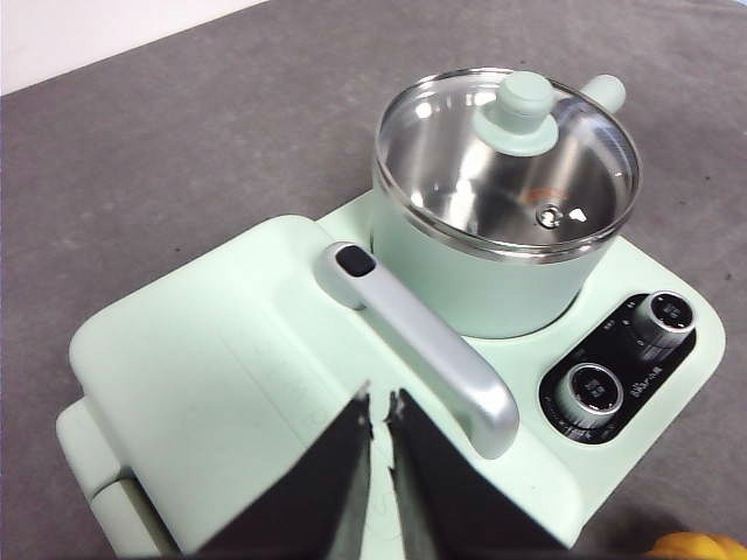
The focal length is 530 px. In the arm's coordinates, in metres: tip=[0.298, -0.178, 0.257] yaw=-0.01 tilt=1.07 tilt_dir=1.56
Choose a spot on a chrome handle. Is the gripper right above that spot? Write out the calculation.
Chrome handle: at (426, 343)
Spot straight below the gripper: (382, 543)
Offset right in the picture ≈ 0.022 m
Offset up in the picture ≈ 0.080 m
Picture right, in the arm's axes = (cos(yaw), sin(yaw)) = (cos(-0.01), sin(-0.01)) = (1.000, -0.010)
Picture up, in the arm's axes = (-sin(yaw), cos(yaw)) = (0.010, 1.000)
Move = offset right × picture right + offset up × picture up = 0.022 × (1.000, -0.010) + 0.080 × (0.010, 1.000) = (0.023, 0.080) m
New position = tip + move = (0.298, -0.178) + (0.023, 0.080) = (0.321, -0.098) m
Distance to move = √(0.023² + 0.080²) = 0.083 m
Lined up (within 0.02 m)? 0.083 ≥ 0.02, so no
